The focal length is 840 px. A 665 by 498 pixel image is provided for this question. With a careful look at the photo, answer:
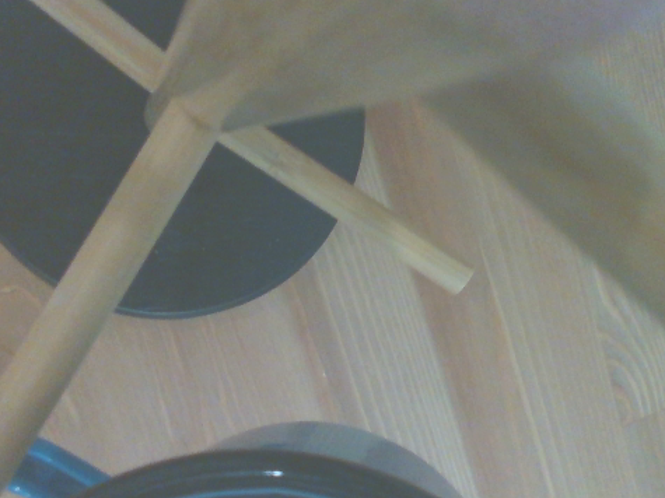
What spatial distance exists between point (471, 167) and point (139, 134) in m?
0.146

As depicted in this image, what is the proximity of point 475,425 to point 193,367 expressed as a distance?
0.135 m

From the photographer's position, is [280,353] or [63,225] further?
[280,353]

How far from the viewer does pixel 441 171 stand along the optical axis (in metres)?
0.380

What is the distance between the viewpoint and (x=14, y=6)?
0.318m

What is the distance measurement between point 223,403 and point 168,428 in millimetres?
25

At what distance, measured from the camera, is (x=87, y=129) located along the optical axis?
328 millimetres

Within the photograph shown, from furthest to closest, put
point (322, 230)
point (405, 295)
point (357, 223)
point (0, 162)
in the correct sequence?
point (405, 295), point (322, 230), point (0, 162), point (357, 223)

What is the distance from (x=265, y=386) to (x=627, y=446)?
187 mm

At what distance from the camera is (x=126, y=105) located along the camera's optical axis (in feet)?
1.087

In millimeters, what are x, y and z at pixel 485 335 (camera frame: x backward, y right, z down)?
(-392, 71, 40)

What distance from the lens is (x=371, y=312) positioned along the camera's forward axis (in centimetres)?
37.8

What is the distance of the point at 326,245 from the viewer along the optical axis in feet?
1.213

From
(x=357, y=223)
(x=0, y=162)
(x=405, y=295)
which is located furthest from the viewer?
(x=405, y=295)

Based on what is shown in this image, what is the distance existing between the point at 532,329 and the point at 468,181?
7.8 cm

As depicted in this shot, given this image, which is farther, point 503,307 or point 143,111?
point 503,307

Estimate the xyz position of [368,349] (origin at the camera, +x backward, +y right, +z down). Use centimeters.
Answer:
(-37.9, 1.6, 4.5)

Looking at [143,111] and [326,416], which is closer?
[143,111]

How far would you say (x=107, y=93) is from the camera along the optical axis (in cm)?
32.9

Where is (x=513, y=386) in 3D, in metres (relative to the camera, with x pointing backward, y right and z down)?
(-0.398, 0.086, 0.066)

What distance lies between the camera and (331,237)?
37.0 centimetres

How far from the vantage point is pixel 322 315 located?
0.372 meters

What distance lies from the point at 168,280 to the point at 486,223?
0.146m
